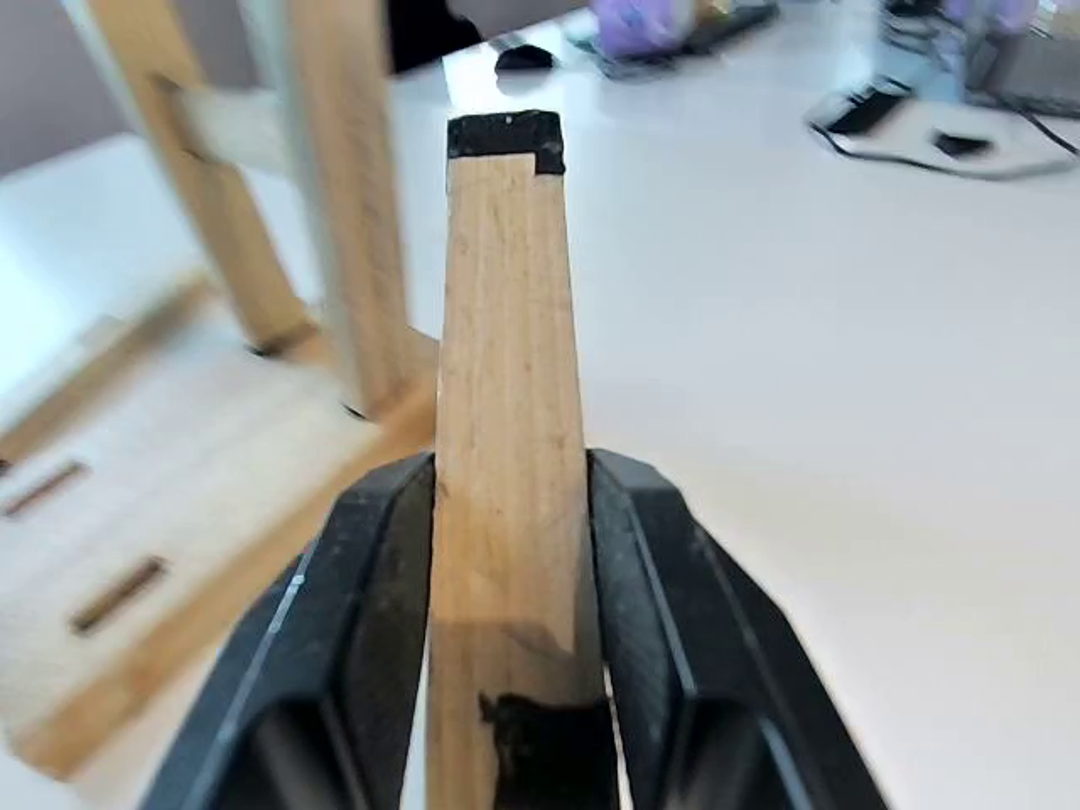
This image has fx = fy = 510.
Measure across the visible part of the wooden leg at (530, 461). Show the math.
Actual size ≈ 2.8 cm
Edge pixels: (437, 459), (584, 463)
Apparent size = √((584 - 437)² + (463 - 459)²) = 147 px
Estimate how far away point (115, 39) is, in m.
0.201
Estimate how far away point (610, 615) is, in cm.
7.6
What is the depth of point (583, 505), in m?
0.093
